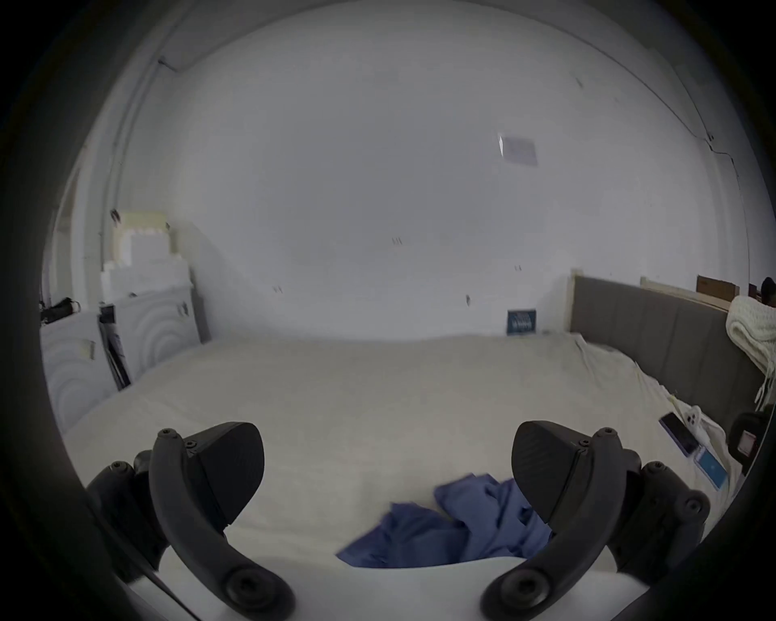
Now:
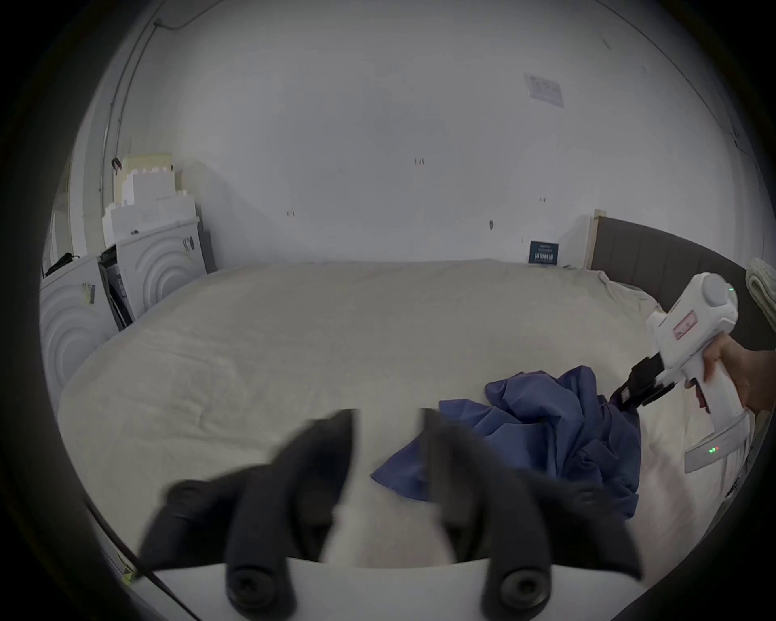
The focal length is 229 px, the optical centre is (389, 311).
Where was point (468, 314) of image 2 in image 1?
[433, 409]
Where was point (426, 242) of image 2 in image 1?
[405, 320]
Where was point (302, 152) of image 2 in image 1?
[288, 230]
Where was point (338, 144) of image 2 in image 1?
[320, 224]
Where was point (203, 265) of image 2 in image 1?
[197, 332]
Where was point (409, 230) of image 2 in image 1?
[388, 309]
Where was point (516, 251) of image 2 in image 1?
[494, 322]
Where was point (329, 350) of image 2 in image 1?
[306, 448]
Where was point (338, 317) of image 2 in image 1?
[315, 414]
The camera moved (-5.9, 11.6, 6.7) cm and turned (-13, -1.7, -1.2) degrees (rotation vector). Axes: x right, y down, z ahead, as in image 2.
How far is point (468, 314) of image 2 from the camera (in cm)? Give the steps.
Same point in image 1: (433, 409)
Lens distortion: too large to triangulate
Depth by eye ~ 50.6 cm
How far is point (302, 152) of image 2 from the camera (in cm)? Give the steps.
Same point in image 1: (288, 230)
Lens distortion: too large to triangulate
Depth by eye ~ 88.5 cm
